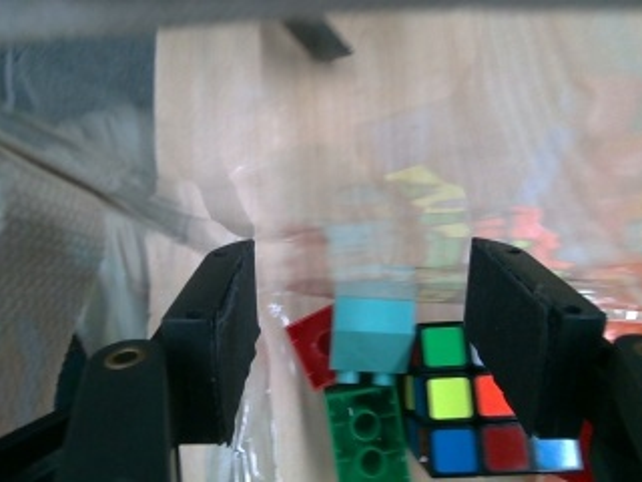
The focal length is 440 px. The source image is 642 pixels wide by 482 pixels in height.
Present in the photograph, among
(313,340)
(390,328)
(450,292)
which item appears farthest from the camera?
(450,292)

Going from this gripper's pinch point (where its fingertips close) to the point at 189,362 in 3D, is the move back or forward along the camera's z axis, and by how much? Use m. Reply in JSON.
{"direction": "back", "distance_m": 0.042}

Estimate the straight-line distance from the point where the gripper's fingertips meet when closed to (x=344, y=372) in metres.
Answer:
0.083

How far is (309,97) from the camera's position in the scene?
0.253 metres

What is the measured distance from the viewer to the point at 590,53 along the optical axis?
255mm

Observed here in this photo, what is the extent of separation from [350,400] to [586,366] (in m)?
0.134

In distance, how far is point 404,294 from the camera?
0.224 meters

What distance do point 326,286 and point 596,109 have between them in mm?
185

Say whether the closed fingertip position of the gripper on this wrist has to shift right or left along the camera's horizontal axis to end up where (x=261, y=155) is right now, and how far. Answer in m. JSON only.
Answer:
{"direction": "left", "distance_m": 0.043}

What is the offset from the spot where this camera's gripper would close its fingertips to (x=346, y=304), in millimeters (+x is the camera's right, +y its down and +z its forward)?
(0, 16, 60)

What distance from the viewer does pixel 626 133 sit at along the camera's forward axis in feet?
0.796

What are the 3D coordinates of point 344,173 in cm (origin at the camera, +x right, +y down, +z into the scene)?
(1.3, -3.7, 24.2)

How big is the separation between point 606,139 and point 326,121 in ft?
0.521

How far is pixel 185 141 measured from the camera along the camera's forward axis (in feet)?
0.814

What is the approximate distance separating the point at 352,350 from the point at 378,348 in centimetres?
1.0

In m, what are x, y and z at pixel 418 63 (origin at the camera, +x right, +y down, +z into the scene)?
(0.058, -0.105, 0.257)

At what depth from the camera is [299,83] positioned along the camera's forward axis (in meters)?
0.255

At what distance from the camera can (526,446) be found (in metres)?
0.154

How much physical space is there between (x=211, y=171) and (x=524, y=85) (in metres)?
0.187

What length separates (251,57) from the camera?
0.853 ft

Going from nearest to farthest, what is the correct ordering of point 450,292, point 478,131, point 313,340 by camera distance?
point 313,340 → point 450,292 → point 478,131

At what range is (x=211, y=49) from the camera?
262mm

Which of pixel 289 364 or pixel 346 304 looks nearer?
pixel 346 304

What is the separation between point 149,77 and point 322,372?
19.7 cm

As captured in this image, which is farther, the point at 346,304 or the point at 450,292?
the point at 450,292

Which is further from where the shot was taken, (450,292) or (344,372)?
(450,292)

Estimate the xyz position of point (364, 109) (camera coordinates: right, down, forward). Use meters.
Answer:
(0.025, -0.076, 0.251)
